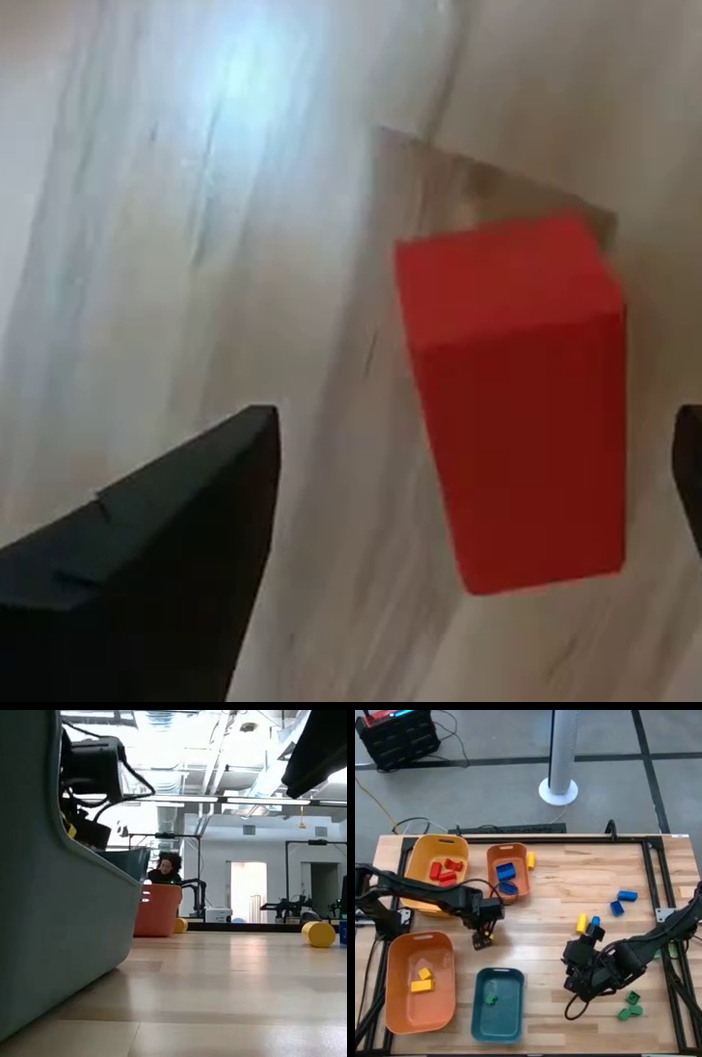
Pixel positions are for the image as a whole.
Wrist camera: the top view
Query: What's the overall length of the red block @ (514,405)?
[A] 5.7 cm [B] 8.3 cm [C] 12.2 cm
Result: [A]
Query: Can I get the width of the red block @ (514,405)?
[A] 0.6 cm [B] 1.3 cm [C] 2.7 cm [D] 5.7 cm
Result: [C]
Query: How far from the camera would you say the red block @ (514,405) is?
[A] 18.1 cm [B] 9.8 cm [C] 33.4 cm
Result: [B]
